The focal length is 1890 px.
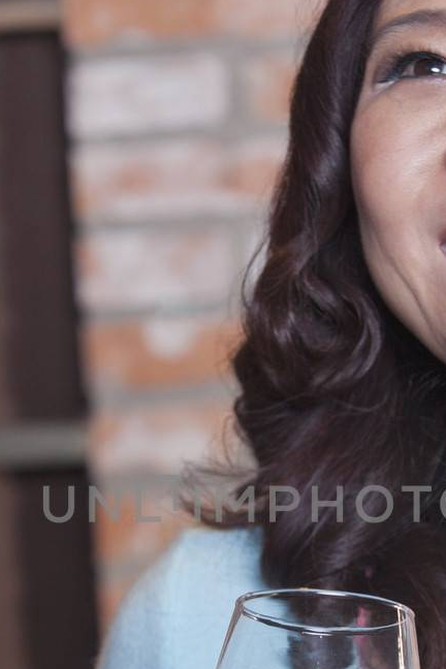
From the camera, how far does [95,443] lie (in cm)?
208

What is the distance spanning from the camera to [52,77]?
2.26 m

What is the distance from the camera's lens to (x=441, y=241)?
1.18 m

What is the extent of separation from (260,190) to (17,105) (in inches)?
14.1

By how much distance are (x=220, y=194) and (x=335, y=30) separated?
2.50 feet

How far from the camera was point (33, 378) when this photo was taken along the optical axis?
7.39 feet

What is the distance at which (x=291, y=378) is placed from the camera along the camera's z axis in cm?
139

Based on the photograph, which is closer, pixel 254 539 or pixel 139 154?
pixel 254 539

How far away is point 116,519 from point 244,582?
773mm

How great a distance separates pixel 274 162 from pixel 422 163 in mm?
898

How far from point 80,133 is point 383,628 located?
4.27 feet

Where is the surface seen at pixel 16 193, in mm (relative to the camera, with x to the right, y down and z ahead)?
(-245, -166, 2267)

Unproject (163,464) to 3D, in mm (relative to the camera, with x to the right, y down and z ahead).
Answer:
(-65, 142, 2074)

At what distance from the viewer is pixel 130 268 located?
209cm

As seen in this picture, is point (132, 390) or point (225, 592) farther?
point (132, 390)

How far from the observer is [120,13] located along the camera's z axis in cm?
210

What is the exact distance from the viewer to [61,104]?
2259 mm

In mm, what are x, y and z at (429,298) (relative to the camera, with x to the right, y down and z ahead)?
(130, -22, 1189)

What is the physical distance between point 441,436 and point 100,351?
78 cm

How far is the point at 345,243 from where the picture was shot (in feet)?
4.56

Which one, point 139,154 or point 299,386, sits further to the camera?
point 139,154
